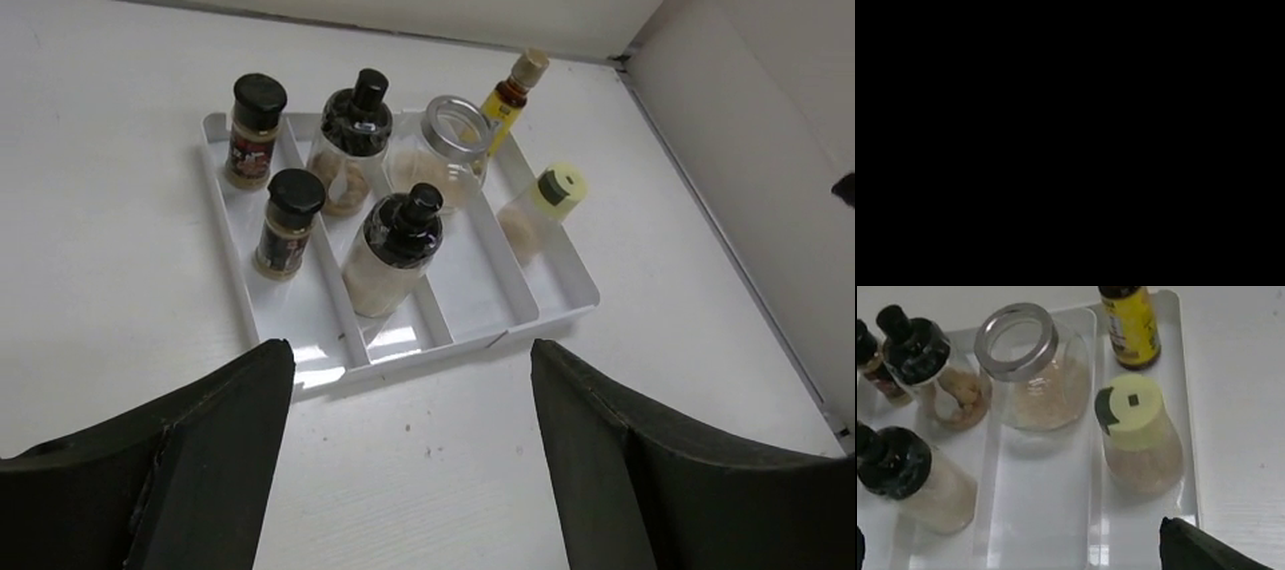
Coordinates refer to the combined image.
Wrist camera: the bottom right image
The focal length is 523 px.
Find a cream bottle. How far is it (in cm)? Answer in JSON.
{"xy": [1138, 435], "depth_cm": 35.7}
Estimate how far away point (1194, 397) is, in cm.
46.4
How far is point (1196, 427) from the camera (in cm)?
45.3
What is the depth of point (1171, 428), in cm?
38.8
